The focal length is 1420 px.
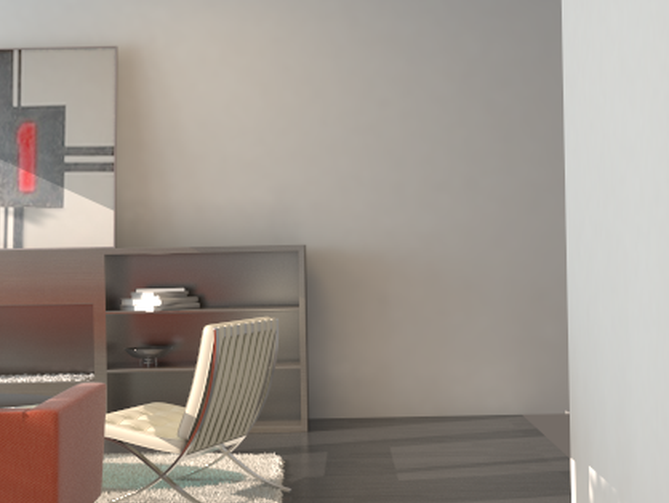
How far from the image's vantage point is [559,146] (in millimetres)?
9497

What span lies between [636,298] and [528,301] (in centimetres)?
487

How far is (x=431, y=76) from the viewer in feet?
31.1

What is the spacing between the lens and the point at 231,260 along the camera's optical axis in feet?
30.7

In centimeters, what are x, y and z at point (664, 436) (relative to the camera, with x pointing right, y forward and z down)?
(99, 427, 56)

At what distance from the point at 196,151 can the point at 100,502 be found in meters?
3.70

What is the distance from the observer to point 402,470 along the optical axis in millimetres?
7281

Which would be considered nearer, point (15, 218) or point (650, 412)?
point (650, 412)

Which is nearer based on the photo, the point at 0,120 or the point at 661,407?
the point at 661,407

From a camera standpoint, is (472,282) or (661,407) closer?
(661,407)

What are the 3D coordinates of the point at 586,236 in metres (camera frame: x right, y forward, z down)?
(0.98, 5.53, -0.06)

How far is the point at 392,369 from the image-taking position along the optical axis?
9499 mm

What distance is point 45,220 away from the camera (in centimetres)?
915

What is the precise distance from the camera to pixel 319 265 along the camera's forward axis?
950cm

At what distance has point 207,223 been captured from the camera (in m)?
9.50

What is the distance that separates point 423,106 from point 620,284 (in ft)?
15.6

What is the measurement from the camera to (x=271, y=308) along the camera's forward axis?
8836mm

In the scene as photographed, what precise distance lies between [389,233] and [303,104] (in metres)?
1.03

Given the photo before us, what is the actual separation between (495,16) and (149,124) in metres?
2.42

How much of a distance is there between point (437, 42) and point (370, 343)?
2.06 meters

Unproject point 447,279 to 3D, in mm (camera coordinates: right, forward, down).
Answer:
(755, 9499, 187)
